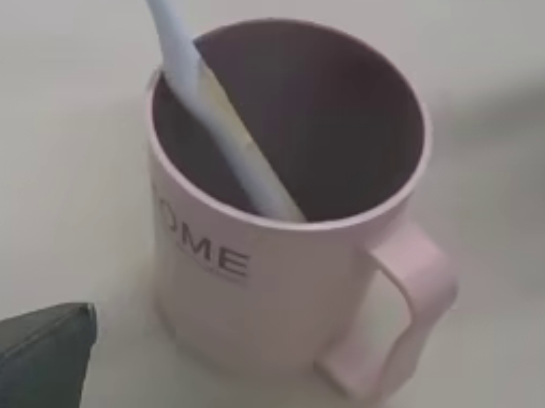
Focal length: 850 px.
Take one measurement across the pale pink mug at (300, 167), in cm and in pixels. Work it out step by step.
Physical span ≈ 11.4 cm
Edge pixels: (293, 23), (310, 368)
Span in the image = √((310 - 293)² + (368 - 23)²) = 345 px
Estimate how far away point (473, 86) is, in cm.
37.4
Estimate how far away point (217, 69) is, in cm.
25.2
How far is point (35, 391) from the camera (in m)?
0.081
